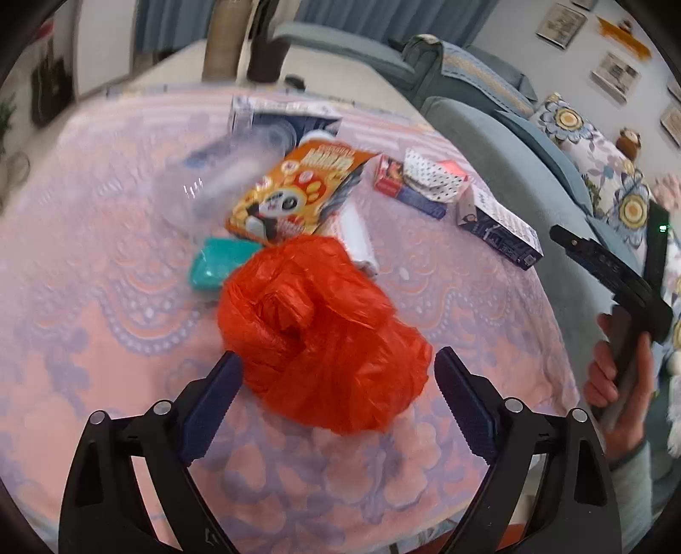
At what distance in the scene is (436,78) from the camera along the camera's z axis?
83.4 cm

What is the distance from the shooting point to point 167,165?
0.19 m

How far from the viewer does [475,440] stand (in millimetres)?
67

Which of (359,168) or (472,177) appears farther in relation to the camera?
(472,177)

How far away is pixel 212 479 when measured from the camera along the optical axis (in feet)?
0.32

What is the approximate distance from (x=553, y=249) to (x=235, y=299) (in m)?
0.73

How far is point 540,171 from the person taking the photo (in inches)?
26.26

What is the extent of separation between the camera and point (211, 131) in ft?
0.79

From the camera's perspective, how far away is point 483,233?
0.28 m

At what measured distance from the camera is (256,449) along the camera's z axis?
0.382 feet

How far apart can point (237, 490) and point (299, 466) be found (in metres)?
0.04

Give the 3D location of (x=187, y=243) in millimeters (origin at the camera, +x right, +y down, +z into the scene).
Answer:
(-111, -28, 165)

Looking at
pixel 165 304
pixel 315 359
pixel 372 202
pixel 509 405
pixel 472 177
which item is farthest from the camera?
pixel 472 177

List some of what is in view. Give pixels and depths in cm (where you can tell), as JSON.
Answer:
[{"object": "orange snack box", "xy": [298, 192], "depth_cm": 17.0}, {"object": "blurred clear plastic container", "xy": [238, 171]}, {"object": "white tube", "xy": [358, 235], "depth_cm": 15.8}, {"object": "crumpled orange plastic bag", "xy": [324, 333], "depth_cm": 10.4}, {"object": "pink patterned tablecloth", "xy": [107, 298]}, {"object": "teal container", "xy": [217, 264], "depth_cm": 13.6}]

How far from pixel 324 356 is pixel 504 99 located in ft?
4.82

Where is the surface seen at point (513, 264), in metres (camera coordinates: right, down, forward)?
(0.233, -0.025, 0.300)

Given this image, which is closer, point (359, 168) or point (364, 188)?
point (359, 168)

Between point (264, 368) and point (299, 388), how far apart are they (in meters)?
0.02
